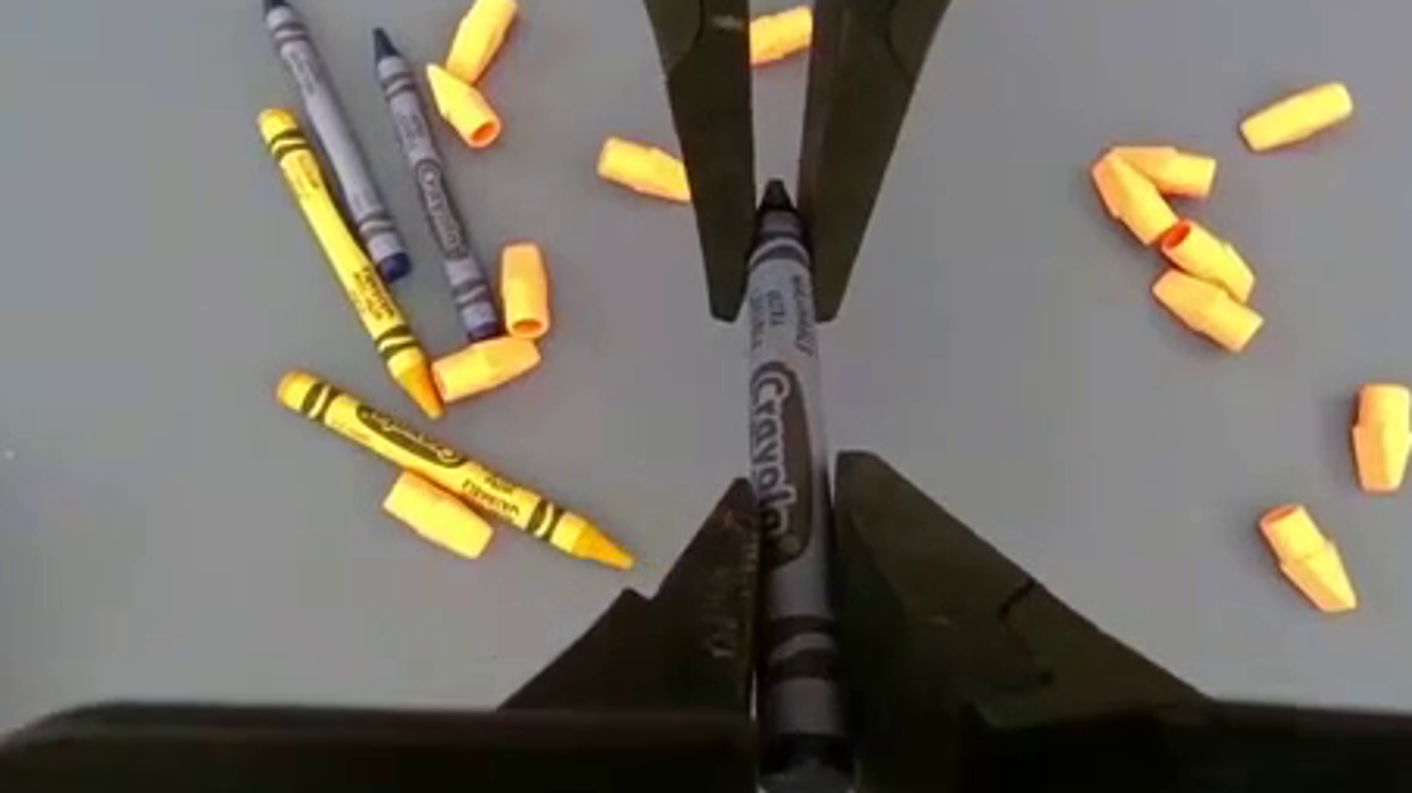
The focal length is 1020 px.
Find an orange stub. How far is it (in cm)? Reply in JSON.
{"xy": [1310, 557], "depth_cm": 23.1}
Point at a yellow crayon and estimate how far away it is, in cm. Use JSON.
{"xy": [401, 351], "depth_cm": 24.2}
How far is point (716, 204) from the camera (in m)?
0.140
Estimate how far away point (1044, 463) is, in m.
0.245
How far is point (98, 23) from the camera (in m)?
0.272
